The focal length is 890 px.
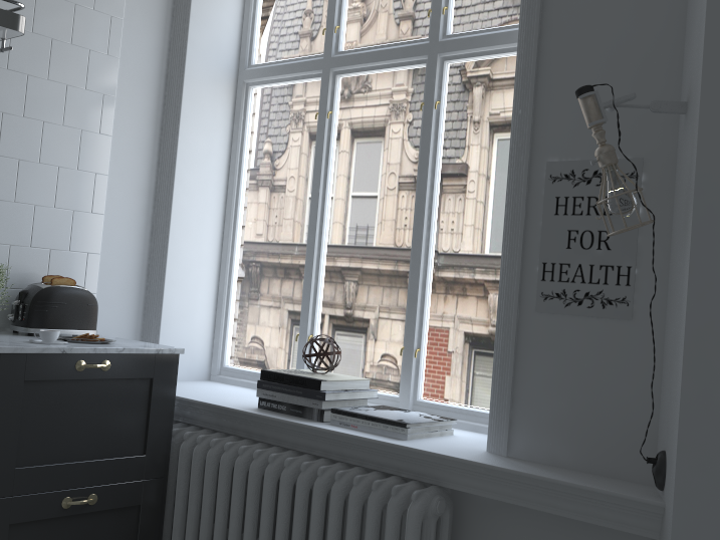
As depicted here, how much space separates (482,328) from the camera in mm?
3215

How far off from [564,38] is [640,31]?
0.24 metres

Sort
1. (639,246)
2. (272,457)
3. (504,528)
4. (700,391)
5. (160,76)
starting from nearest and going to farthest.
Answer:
(700,391) → (639,246) → (504,528) → (272,457) → (160,76)

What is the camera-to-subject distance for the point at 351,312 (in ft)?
11.9

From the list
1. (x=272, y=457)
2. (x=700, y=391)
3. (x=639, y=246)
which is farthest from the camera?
(x=272, y=457)

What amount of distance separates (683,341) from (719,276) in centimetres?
18

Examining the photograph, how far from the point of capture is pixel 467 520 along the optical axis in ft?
9.12

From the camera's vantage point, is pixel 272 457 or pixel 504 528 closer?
pixel 504 528

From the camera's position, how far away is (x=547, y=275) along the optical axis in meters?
2.65

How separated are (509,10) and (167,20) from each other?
5.23 ft

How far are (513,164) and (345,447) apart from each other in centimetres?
107

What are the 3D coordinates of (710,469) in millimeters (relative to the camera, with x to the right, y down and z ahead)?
(822, 467, 2067)

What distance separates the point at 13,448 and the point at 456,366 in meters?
1.52

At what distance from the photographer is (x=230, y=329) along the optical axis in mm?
4128

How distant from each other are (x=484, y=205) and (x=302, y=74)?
114 cm

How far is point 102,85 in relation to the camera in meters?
3.75

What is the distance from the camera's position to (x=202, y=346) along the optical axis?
4095 millimetres

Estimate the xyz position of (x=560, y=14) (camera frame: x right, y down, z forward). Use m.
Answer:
(0.61, -0.78, 2.69)

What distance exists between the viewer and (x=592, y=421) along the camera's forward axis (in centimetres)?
252

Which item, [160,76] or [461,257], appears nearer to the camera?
[461,257]

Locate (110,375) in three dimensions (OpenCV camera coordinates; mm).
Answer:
(-864, 367, 3136)

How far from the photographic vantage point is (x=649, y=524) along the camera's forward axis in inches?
88.9

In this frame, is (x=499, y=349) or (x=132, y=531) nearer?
(x=499, y=349)
